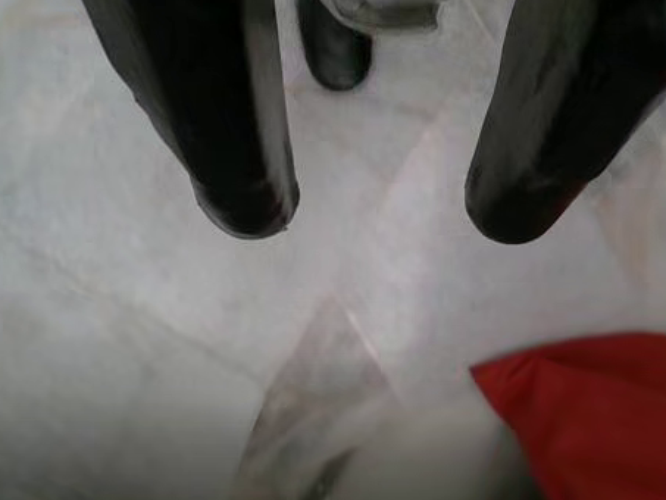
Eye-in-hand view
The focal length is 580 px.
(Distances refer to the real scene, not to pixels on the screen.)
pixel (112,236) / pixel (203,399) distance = 19.8 cm
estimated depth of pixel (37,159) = 60.5 cm
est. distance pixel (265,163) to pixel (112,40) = 2.3 cm
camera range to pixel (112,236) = 61.7 cm
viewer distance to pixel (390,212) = 62.0 cm
